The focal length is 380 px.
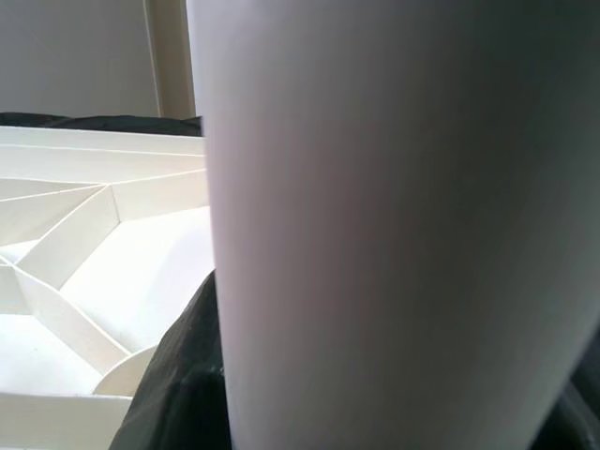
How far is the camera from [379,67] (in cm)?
4.6

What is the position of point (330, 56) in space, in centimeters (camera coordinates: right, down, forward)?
(0.4, -2.1, 4.8)

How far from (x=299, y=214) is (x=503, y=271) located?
1.25 inches

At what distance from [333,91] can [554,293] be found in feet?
0.158

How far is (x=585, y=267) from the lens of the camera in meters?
0.060

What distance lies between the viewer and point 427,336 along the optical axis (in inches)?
2.35

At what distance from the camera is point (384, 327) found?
0.059 metres

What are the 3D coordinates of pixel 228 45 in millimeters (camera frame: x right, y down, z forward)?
(-11, -26, 56)

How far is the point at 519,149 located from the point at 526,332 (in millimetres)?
32

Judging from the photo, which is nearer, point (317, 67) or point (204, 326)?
point (317, 67)

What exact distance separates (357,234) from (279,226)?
12 mm

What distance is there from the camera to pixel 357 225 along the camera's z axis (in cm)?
5.4

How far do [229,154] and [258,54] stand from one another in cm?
1.7

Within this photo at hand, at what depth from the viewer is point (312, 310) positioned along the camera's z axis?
0.198 ft

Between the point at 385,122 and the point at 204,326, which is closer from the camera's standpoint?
the point at 385,122

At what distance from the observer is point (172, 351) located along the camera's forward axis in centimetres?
6.5

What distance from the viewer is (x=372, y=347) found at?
2.40 inches

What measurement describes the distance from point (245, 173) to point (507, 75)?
0.126ft

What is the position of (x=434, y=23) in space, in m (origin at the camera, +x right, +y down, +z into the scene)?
(0.016, -0.023, 0.044)

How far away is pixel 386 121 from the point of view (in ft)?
0.159
